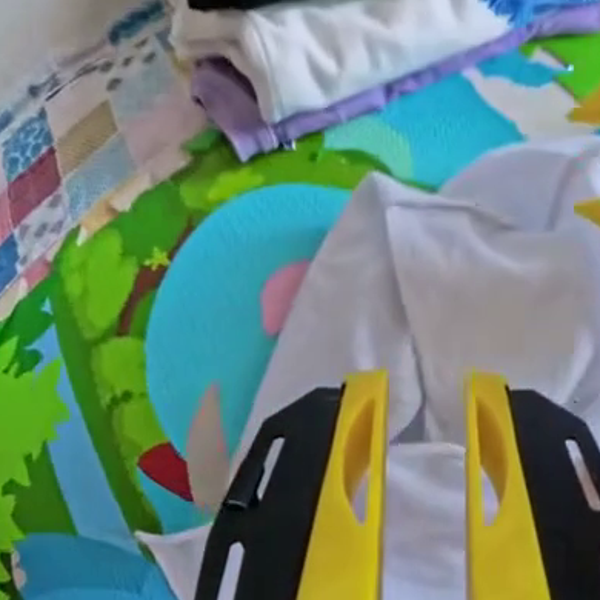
Taking depth into account, the surface at (136, 202) and the surface at (270, 510) are 14.9 inches apart.
How much farther the surface at (170, 314) is than the surface at (270, 510) from the camera: 10.2 inches.
Between the surface at (277, 500) and the surface at (196, 62), the one that comes first in depth is the surface at (277, 500).
The surface at (136, 202) lies at roughly 15.8 inches from the camera.
From where the picture was taken, the surface at (191, 122) is about 16.7 inches away.
The z-distance from the camera to the surface at (328, 20) is 11.6 inches.
